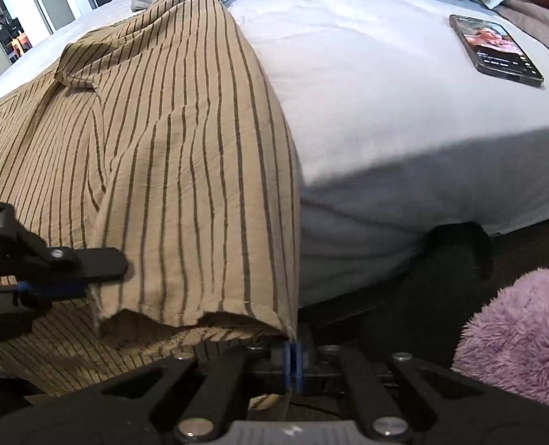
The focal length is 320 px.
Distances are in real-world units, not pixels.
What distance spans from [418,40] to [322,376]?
0.356 m

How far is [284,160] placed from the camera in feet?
0.697

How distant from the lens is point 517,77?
0.792 ft

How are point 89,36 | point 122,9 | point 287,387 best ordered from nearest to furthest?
point 287,387
point 89,36
point 122,9

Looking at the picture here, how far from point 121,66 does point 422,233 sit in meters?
0.394

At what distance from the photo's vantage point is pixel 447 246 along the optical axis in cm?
29.0

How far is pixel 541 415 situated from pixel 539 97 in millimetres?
328

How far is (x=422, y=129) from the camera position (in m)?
0.236

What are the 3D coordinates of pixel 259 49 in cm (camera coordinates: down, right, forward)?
(-18.6, -1.8, 32.2)

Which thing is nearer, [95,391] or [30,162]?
[95,391]

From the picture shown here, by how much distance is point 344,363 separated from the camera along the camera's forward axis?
0.087m

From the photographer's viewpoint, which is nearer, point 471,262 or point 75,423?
point 75,423

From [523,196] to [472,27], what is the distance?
0.218m

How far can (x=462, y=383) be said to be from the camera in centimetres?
6.1

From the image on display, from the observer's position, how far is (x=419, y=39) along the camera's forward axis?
11.82 inches

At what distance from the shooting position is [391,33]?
0.315 metres

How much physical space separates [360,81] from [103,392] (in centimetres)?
28.0

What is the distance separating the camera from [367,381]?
72 mm

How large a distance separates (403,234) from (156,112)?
246mm

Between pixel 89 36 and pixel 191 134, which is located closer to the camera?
pixel 191 134

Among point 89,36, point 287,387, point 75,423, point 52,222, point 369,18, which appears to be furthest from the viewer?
point 89,36

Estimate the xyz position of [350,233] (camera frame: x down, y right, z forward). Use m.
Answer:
(0.009, 0.061, 0.263)

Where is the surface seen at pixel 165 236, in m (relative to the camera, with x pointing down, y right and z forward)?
(0.007, -0.061, 0.178)
